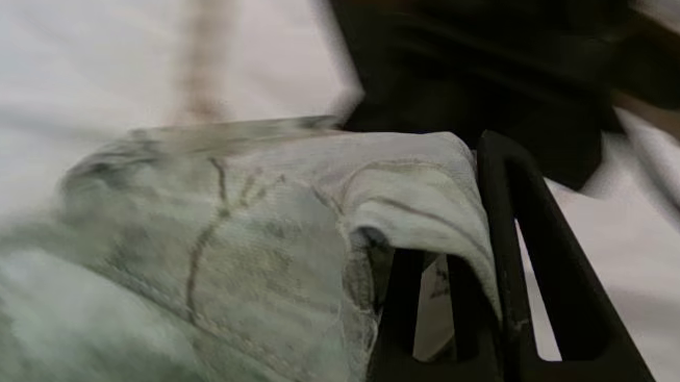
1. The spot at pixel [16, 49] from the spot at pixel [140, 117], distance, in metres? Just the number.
0.115
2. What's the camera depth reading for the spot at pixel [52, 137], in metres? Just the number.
0.472
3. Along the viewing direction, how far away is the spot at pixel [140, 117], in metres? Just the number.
0.480
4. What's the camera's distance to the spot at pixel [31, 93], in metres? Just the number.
0.492
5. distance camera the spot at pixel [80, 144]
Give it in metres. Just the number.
0.468
